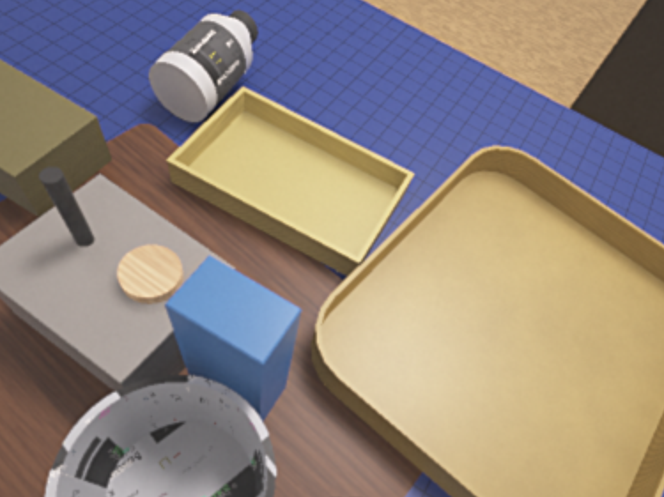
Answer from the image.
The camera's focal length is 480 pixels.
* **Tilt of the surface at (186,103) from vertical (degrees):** 0 degrees
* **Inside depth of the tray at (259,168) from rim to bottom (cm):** 2.1 centimetres
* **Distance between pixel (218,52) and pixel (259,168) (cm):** 10.0 centimetres
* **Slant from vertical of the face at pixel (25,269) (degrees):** 90 degrees
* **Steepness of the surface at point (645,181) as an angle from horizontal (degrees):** 0 degrees
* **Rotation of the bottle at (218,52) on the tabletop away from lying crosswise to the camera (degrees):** 66 degrees
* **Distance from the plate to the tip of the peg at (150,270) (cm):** 0.8 centimetres
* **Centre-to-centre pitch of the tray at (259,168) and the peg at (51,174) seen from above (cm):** 16.4 centimetres
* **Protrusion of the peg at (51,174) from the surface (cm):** 5.6 centimetres
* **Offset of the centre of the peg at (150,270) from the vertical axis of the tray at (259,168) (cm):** 15.4 centimetres
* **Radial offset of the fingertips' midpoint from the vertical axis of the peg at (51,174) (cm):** 20.6 centimetres
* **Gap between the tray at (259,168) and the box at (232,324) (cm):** 9.9 centimetres
